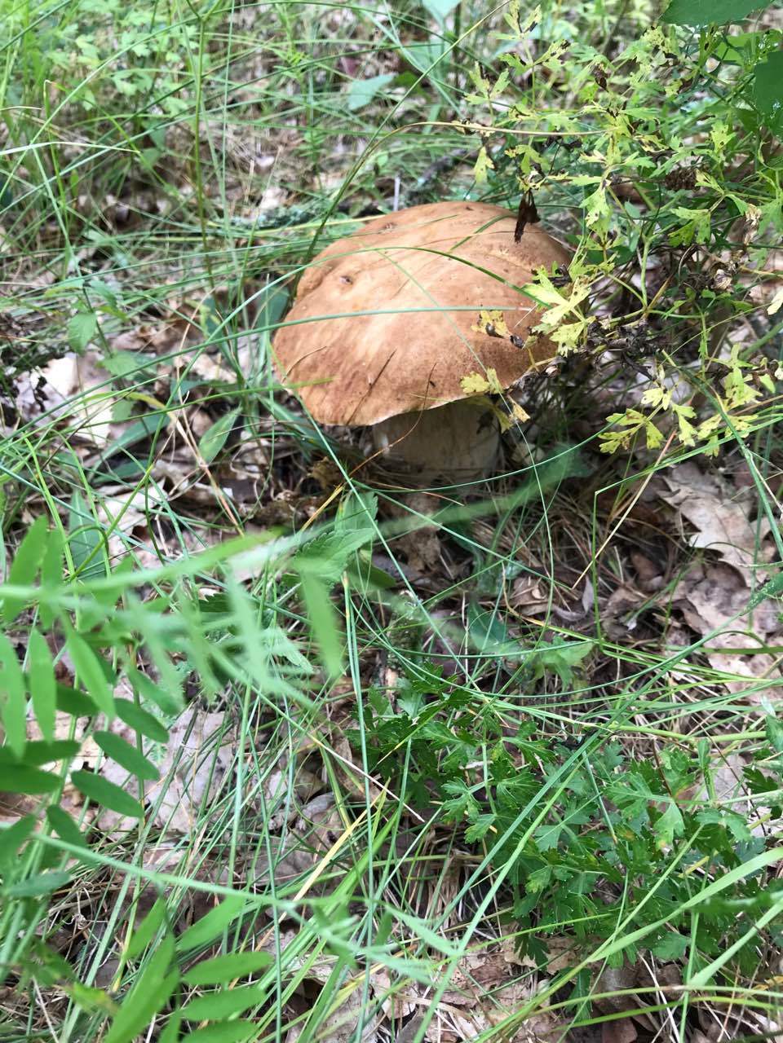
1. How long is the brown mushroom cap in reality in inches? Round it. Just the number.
5
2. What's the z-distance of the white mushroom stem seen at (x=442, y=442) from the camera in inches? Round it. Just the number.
17
